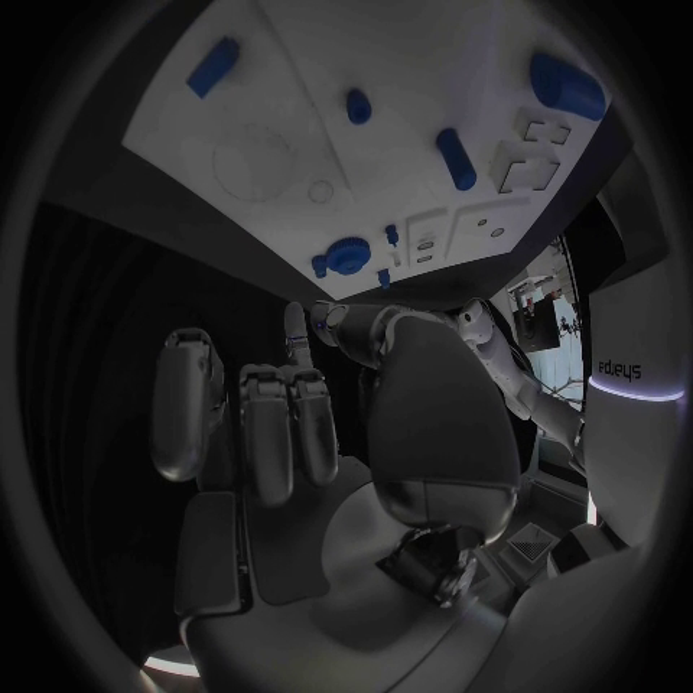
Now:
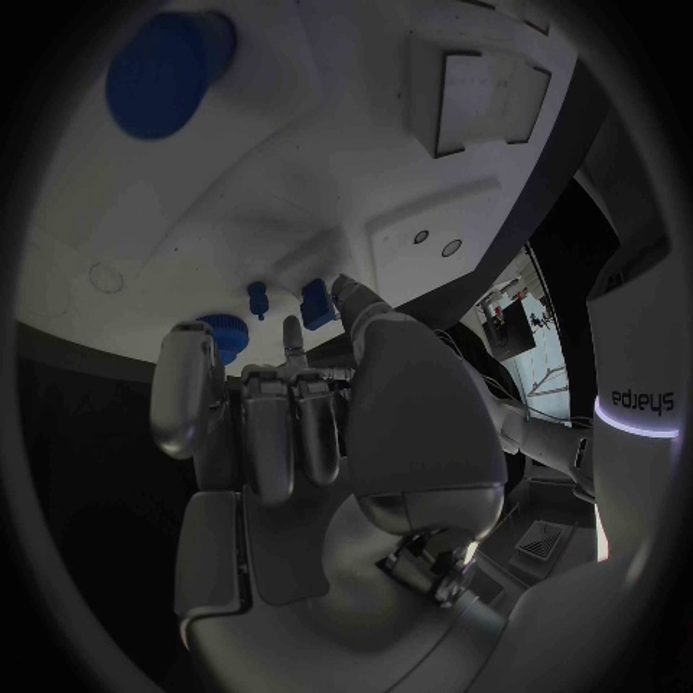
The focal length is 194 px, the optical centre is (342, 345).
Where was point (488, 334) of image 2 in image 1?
[517, 323]
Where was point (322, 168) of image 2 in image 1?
[450, 181]
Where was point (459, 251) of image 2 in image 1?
[502, 236]
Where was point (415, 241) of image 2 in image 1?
[478, 224]
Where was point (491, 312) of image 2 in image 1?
[523, 303]
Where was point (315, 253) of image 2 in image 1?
[431, 218]
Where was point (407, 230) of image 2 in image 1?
[476, 217]
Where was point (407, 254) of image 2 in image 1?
[472, 232]
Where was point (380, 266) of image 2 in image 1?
[456, 234]
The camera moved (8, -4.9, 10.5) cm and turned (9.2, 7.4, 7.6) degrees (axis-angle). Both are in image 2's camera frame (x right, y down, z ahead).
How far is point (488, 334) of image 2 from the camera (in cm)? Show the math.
Same point in image 1: (517, 323)
Lens distortion: too large to triangulate
Depth ≈ 151.2 cm
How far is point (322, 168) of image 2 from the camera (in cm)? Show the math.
Same point in image 1: (450, 181)
Lens distortion: too large to triangulate
Depth ≈ 7.8 cm
